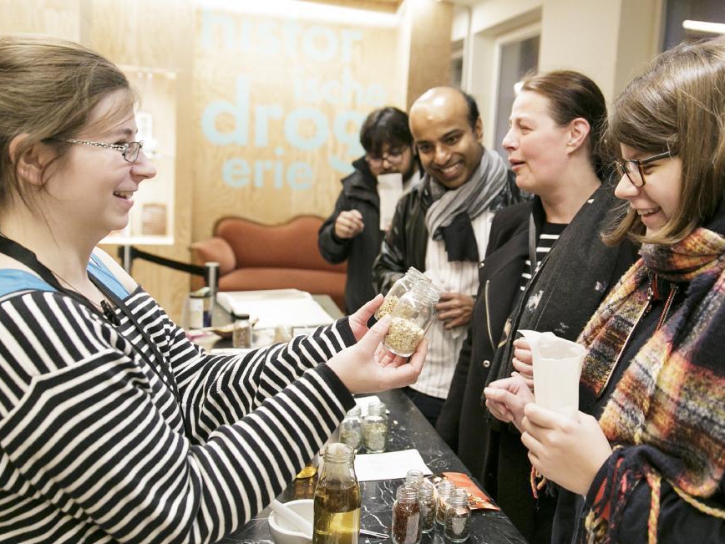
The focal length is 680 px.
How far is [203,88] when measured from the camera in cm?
620

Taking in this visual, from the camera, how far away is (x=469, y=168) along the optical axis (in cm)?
257

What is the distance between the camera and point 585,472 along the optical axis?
40.2 inches

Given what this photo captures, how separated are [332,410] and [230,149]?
5565 mm

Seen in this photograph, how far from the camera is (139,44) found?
575 centimetres

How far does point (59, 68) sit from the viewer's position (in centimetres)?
101

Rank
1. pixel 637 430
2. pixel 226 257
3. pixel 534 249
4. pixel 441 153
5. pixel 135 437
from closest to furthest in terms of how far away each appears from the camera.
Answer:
1. pixel 135 437
2. pixel 637 430
3. pixel 534 249
4. pixel 441 153
5. pixel 226 257

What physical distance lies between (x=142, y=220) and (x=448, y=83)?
3.12 m

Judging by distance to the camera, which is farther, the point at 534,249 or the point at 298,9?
the point at 298,9

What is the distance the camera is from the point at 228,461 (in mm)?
972

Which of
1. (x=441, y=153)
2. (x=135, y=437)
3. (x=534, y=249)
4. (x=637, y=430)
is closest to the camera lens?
(x=135, y=437)

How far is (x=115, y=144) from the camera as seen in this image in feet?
3.46

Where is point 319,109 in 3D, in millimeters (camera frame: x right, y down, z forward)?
(-400, -1535, 6465)

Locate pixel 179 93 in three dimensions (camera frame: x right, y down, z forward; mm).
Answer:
(-1542, -1514, 5855)

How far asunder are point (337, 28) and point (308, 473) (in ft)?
18.3

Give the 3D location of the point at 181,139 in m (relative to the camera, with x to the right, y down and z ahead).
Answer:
(-1.53, -1.13, 5.91)

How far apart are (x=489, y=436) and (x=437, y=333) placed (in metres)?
0.57

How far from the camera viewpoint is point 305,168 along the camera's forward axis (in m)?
6.49

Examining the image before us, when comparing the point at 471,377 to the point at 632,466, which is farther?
the point at 471,377

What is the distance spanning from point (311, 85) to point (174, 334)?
533cm

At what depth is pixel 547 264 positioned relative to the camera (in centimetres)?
176

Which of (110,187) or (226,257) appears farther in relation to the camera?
(226,257)

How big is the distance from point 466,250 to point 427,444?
0.89 meters
